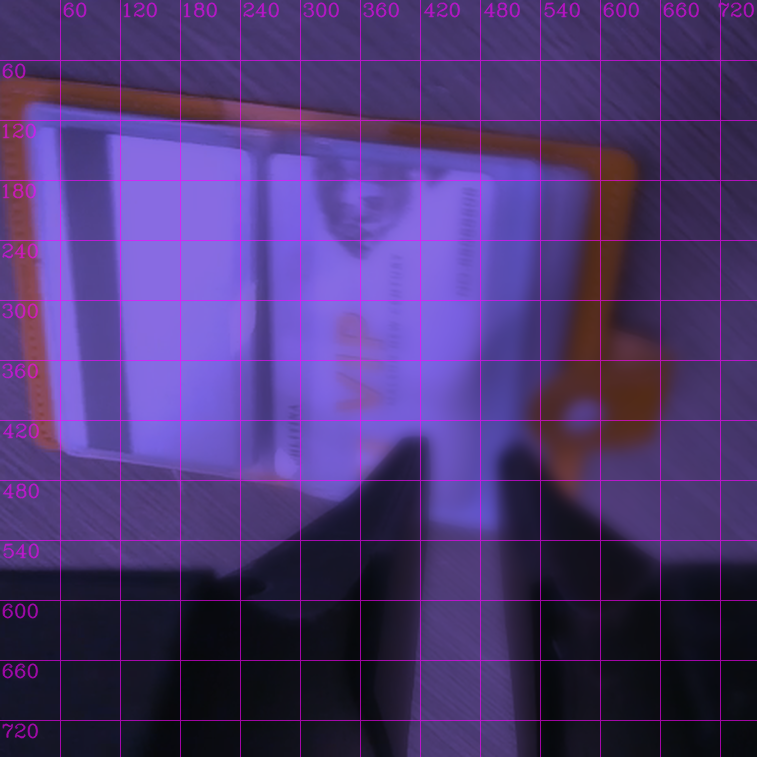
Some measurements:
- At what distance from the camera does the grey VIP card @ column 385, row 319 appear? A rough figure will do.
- 17 centimetres
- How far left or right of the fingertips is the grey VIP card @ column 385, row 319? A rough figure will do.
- left: 2 centimetres
